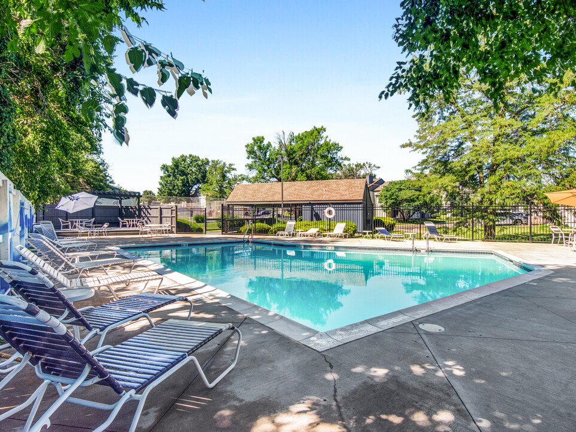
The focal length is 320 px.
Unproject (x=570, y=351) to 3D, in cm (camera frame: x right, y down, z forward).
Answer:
(282, 136, 319)

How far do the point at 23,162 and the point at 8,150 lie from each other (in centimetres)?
217

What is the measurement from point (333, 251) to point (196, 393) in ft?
40.4

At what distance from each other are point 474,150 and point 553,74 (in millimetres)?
15290

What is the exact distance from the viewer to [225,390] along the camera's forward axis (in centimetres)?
257

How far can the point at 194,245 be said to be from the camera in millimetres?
16414

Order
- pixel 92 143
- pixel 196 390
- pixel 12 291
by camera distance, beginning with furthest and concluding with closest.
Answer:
pixel 92 143
pixel 12 291
pixel 196 390

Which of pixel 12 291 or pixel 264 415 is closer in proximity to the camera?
pixel 264 415

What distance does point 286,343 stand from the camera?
3.46 m

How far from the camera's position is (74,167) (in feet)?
46.1

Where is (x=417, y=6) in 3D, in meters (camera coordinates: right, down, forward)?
(2.00, -3.21, 4.95)

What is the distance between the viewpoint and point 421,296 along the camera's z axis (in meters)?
7.46

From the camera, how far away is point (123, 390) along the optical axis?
1.89m

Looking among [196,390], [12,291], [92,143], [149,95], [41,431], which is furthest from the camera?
[92,143]

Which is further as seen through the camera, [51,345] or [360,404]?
[360,404]

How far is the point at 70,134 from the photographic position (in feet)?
29.8

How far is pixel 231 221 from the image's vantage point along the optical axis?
2307cm

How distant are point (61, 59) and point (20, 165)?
2.94 m

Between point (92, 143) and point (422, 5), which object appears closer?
point (422, 5)

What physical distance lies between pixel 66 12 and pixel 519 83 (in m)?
19.6

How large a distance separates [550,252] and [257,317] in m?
12.0

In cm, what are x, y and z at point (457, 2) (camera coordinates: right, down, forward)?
(237, -299, 449)

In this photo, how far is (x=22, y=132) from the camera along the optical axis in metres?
8.32
